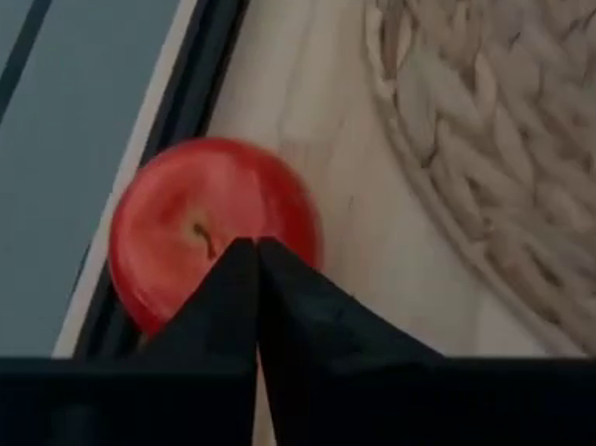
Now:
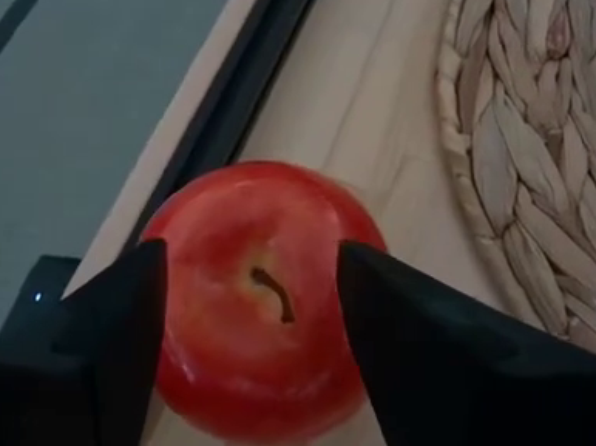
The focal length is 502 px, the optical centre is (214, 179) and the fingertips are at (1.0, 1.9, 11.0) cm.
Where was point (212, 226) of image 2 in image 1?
[162, 191]
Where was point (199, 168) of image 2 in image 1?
[171, 141]
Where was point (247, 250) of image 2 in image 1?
[188, 211]
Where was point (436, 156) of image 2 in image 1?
[369, 104]
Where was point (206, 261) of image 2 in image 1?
[155, 221]
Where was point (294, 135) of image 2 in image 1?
[249, 102]
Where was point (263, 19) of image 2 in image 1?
out of view
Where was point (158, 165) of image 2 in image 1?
[140, 146]
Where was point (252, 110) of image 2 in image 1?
[211, 81]
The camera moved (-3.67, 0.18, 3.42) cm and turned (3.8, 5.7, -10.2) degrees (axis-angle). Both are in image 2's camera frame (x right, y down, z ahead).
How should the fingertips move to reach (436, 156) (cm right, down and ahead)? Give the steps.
Same point in image 1: (369, 104)
Lens distortion: small
With the camera's turn undone = (369, 104) rotated by (-3.8, -5.7, 10.2) degrees = (323, 162)
Parallax in x = 323 - 436 = -113 px
Pixels from centre = 323 - 214 = 109 px
Depth = (focal length * move right - pixels from centre * move ahead) / parallax = (502 * (-3.67) - 109 * 3.42) / (-113) = (-1842.34 - 372.78) / (-113) = -2215.12 / (-113) = 19.6 cm
Right of the camera = (x - centre x) * depth / focal length = (436 - 214) * 19.6 / 502 = 8.7 cm
Down from the camera = (y - centre y) * depth / focal length = (156 - 179) * 19.6 / 502 = -0.9 cm
From the fingertips = (right, down, depth) - fingertips = (8.7, -0.9, 19.6) - (1.0, 1.9, 11.0) = (7.7, -2.8, 8.6) cm
If I closed now, would that point be between the fingertips? no
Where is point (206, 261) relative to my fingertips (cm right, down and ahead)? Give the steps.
Same point in image 1: (155, 221)
Lens distortion: small
With the camera's turn undone = (155, 221) rotated by (-3.8, -5.7, 10.2) degrees = (94, 240)
Parallax in x = 94 - 206 = -112 px
Pixels from centre = 94 - 214 = -120 px
Depth = (focal length * move right - pixels from centre * move ahead) / parallax = (502 * (-3.67) - (-120) * 3.42) / (-112) = (-1842.34 - (-410.4)) / (-112) = -1431.94 / (-112) = 12.8 cm
Right of the camera = (x - centre x) * depth / focal length = (206 - 214) * 12.8 / 502 = -0.2 cm
Down from the camera = (y - centre y) * depth / focal length = (261 - 179) * 12.8 / 502 = 2.1 cm
From the fingertips = (right, down, depth) - fingertips = (-0.2, 2.1, 12.8) - (1.0, 1.9, 11.0) = (-1.2, 0.2, 1.8) cm
If I closed now, would that point be between the fingertips? no
